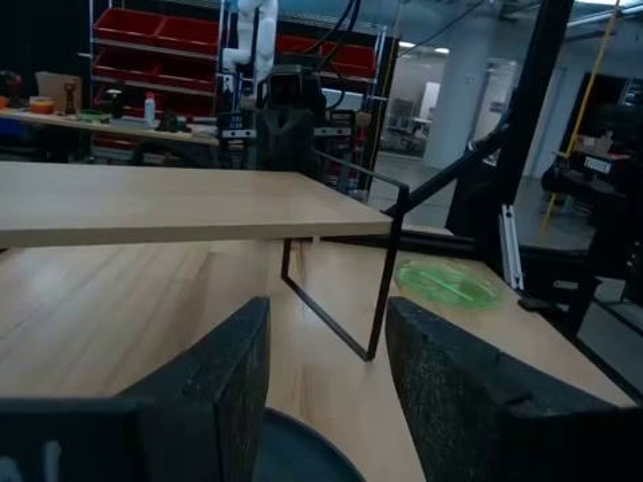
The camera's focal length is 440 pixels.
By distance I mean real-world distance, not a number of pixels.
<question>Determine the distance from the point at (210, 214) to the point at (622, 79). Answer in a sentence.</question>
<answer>I'd say 200.7 inches.</answer>
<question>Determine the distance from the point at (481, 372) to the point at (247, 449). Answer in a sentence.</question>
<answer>I'd say 1.7 inches.</answer>
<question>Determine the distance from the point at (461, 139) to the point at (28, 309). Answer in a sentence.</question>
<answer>I'd say 181.0 inches.</answer>
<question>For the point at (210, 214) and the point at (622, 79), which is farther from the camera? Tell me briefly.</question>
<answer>The point at (622, 79), by depth.</answer>
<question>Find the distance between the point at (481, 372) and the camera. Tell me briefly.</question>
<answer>Roughly 2.7 inches from the viewpoint.</answer>
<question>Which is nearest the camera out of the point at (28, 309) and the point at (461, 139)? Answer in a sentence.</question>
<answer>The point at (28, 309) is closer to the camera.</answer>
